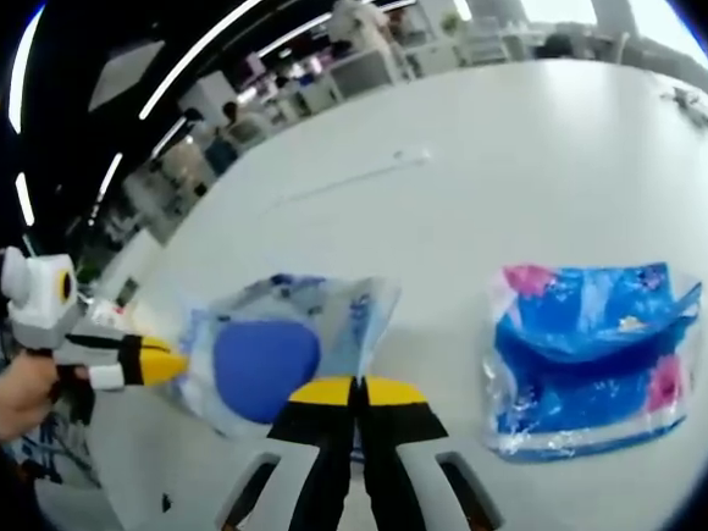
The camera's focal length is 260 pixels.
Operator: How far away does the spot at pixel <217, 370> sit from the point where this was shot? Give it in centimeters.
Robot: 17.8
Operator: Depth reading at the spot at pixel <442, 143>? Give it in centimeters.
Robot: 29.4
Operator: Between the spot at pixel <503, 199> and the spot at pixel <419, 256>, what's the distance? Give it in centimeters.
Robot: 9.2
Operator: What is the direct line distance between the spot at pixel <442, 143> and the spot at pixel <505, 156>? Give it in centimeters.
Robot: 9.5
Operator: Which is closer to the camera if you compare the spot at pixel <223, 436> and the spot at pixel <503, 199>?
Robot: spot at pixel <223, 436>
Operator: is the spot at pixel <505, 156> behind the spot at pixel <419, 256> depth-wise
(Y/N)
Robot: Y
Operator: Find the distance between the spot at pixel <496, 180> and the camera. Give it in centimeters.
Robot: 20.9
